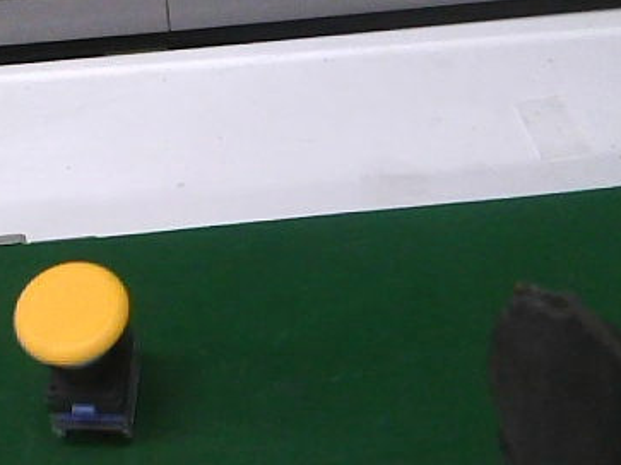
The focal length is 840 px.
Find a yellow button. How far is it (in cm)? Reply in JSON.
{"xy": [72, 306], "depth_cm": 28.8}
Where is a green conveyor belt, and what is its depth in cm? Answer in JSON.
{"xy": [317, 414], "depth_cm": 32.9}
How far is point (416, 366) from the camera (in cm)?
34.0
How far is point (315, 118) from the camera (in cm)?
52.4
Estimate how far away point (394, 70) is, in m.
0.550
